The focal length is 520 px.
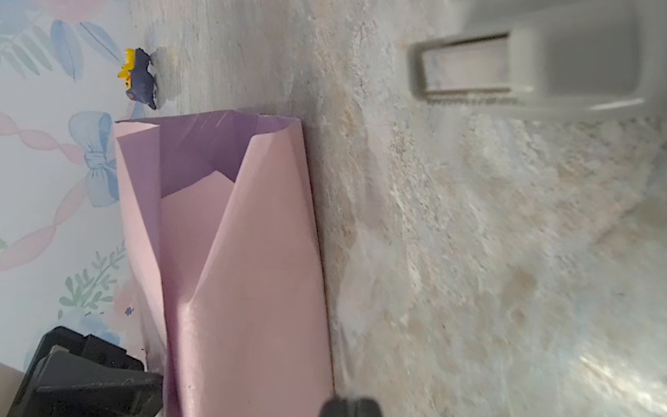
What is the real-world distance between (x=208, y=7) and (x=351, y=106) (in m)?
0.23

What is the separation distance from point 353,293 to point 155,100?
21.16 inches

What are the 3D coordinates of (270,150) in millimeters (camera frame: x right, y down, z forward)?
(-27, -25, 225)

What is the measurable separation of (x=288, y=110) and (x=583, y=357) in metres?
0.19

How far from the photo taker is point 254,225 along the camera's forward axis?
0.752 ft

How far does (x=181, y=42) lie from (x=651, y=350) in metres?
0.48

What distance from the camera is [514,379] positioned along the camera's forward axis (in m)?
0.16

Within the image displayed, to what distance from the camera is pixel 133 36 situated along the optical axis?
0.82 metres

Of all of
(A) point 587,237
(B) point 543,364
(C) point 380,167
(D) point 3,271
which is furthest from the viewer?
(D) point 3,271

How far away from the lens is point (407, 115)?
180 millimetres

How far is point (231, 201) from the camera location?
8.74 inches

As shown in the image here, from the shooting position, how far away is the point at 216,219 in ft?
0.79

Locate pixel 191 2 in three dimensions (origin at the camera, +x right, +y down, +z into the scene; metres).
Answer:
(-0.121, -0.166, 0.432)

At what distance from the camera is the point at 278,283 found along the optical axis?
24.7 cm

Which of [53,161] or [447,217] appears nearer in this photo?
[447,217]

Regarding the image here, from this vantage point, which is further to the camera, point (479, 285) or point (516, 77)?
point (479, 285)

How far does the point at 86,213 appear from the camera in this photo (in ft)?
2.74

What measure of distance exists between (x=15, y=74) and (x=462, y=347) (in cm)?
80.7

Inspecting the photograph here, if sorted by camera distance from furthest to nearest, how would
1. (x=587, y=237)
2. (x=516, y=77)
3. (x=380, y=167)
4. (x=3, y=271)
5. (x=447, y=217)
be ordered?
(x=3, y=271) → (x=380, y=167) → (x=447, y=217) → (x=587, y=237) → (x=516, y=77)

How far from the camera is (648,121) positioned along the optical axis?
0.10m

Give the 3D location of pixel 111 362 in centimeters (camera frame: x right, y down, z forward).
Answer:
(-13.5, 8.5, 34.0)

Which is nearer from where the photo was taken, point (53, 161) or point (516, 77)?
point (516, 77)
